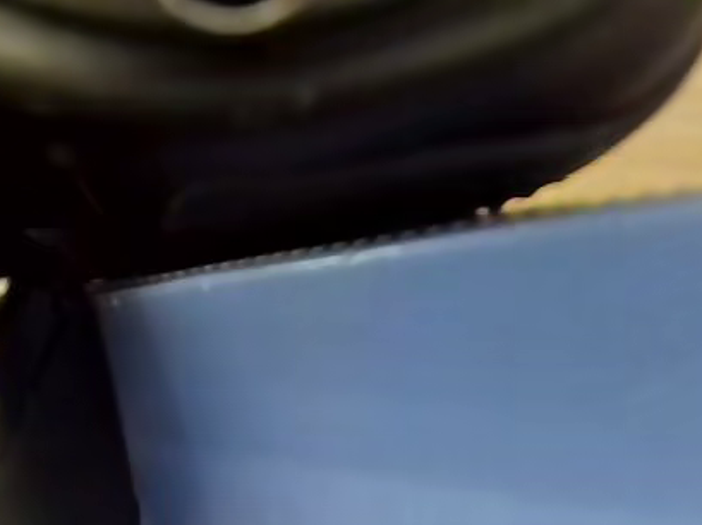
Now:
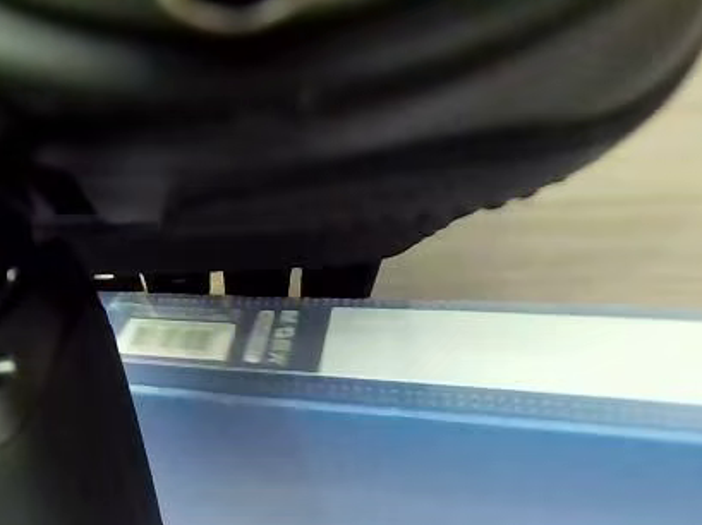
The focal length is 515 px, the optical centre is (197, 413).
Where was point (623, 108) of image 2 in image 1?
on the gripper
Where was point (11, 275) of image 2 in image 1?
on the gripper
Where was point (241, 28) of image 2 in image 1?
on the gripper
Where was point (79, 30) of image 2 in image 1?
on the gripper
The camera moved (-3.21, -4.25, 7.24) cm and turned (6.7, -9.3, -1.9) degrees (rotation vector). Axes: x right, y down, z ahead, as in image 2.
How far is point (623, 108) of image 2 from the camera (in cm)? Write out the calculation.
Same point in image 1: it moves with the camera, so can't triangulate
Estimated depth: about 4.7 cm
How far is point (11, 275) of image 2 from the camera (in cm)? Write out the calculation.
Same point in image 1: it moves with the camera, so can't triangulate
Estimated depth: about 5.2 cm
